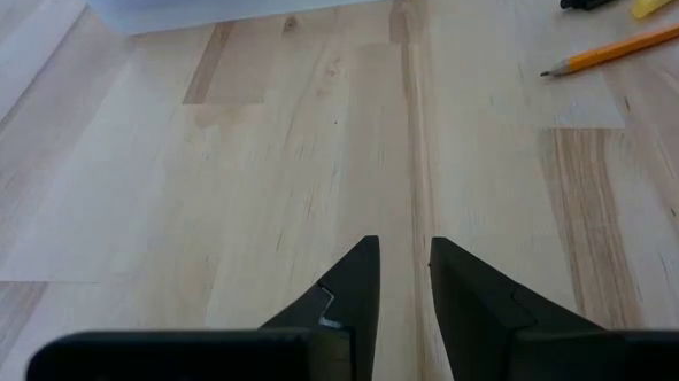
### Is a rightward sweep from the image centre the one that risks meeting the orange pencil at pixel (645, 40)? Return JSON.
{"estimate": "yes"}

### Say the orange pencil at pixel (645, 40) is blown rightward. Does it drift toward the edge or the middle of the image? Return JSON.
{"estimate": "the edge"}

